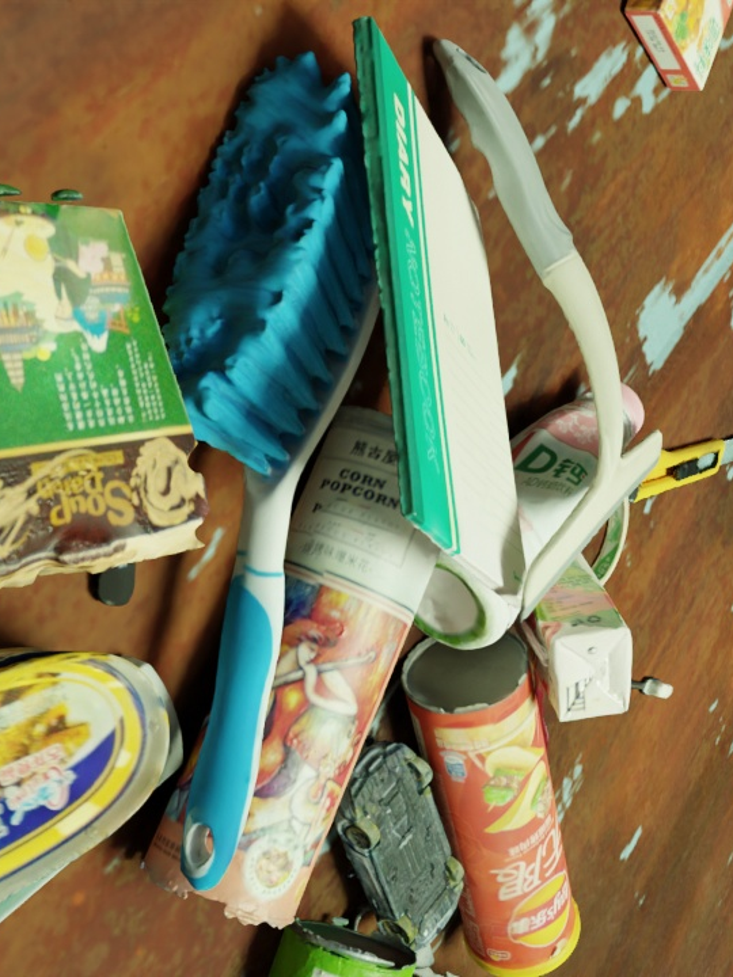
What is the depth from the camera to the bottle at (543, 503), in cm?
68.1
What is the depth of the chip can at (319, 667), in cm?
54.5
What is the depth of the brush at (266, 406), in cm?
48.4
